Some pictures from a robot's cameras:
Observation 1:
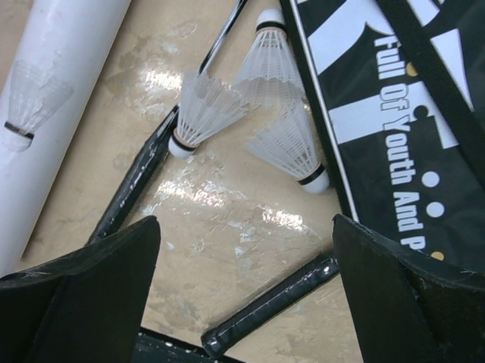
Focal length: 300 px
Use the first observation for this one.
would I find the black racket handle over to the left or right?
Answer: right
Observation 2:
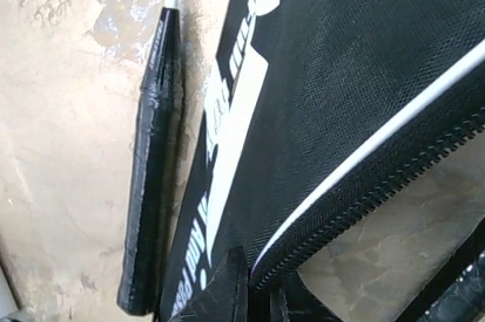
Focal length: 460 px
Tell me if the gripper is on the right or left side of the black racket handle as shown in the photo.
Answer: right
